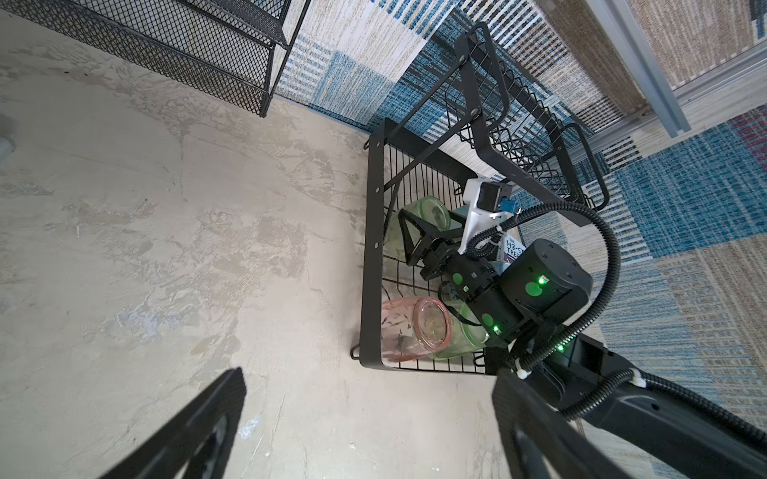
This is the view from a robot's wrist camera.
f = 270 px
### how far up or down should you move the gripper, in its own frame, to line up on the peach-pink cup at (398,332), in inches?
down: 6.7 inches

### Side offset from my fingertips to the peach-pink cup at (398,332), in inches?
right: 1.4 inches

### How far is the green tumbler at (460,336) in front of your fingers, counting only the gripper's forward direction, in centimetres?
20.7 centimetres

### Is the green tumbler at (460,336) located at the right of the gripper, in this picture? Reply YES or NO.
YES

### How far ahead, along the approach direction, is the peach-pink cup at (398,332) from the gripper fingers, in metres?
0.188 metres

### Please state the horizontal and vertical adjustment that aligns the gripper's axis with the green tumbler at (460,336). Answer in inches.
right: 4.9 inches, down: 7.8 inches

